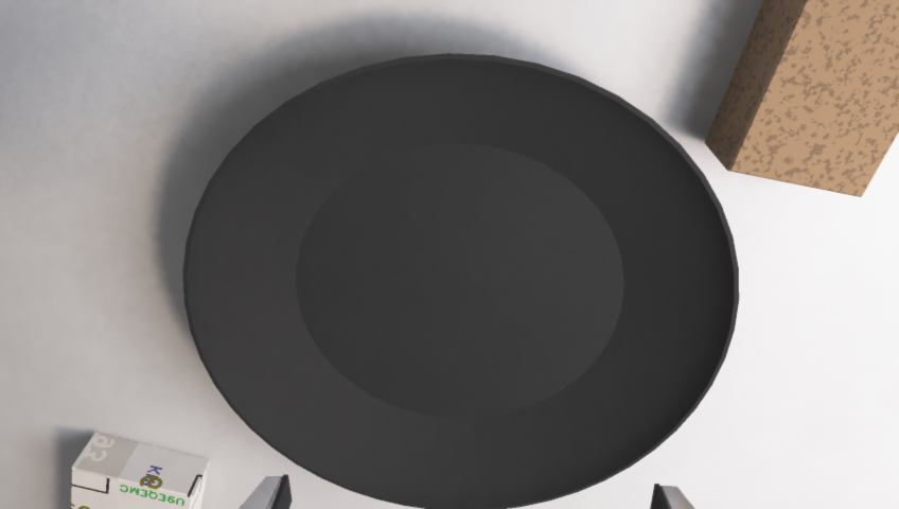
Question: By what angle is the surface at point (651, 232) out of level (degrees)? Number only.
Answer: 27

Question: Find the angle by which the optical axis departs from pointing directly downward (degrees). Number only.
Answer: 30

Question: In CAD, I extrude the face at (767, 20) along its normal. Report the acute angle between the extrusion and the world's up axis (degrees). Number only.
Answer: 90

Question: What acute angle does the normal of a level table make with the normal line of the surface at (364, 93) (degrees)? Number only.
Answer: 35

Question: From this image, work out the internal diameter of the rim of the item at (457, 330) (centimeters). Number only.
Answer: 22

